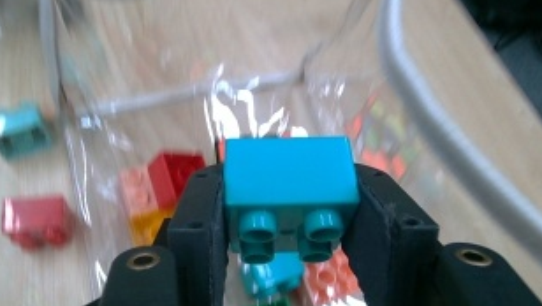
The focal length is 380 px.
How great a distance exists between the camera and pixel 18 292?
0.21m

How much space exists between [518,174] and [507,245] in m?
0.07

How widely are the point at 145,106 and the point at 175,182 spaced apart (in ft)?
0.31

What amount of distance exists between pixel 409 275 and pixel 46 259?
230 mm

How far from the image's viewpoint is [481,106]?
0.38 m

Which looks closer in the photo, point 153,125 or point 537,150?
point 153,125

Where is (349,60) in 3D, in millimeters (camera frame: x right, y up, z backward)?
(73, 87, -367)

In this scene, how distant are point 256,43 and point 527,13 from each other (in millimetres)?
1514

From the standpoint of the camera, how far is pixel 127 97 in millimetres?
293

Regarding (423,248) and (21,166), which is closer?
(423,248)

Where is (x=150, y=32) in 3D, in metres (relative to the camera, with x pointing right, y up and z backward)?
(-0.104, 0.104, -0.329)

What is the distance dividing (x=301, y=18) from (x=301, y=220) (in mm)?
329

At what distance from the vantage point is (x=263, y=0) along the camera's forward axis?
377mm

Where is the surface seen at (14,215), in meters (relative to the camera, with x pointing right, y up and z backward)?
(-0.142, -0.035, -0.205)

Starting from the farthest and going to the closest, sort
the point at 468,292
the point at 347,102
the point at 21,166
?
1. the point at 347,102
2. the point at 21,166
3. the point at 468,292

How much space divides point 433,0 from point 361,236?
1.431ft

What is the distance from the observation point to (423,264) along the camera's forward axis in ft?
0.23

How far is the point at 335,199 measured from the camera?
0.08 meters

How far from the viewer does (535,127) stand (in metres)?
0.39

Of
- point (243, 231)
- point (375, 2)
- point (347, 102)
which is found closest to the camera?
point (243, 231)

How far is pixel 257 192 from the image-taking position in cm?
8.1

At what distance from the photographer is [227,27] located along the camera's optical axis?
351mm

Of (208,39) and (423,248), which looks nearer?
(423,248)
